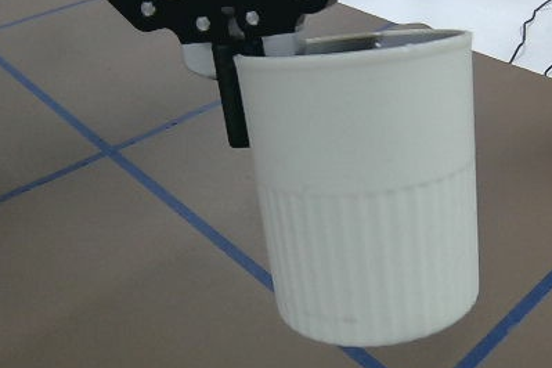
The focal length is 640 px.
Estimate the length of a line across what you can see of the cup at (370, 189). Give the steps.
Actual span: about 8.2 cm
Opposite edges: (259, 200), (475, 180)
Apparent span = sqrt((475 - 259)^2 + (200 - 180)^2) = 217 px
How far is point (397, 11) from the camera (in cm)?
114.3
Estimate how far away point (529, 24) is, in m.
1.07
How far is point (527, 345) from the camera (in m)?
0.41
